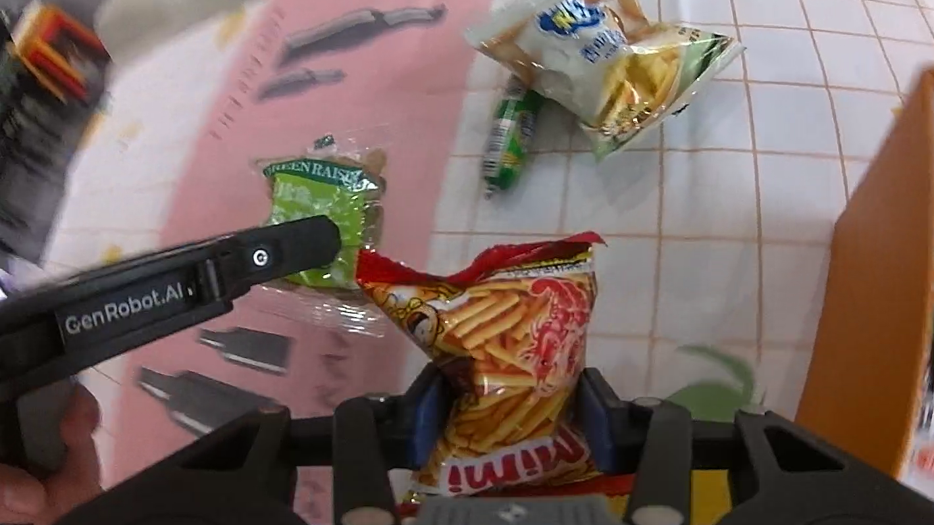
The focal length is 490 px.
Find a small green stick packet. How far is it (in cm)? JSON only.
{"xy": [512, 134], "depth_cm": 24.6}
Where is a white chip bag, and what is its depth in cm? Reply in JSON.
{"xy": [607, 55], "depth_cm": 20.9}
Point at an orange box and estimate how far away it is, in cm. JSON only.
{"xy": [871, 279], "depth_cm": 12.6}
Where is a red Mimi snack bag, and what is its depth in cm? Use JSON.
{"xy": [515, 338], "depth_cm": 11.9}
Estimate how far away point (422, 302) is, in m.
0.125
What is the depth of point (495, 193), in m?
0.259
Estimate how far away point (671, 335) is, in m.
0.207
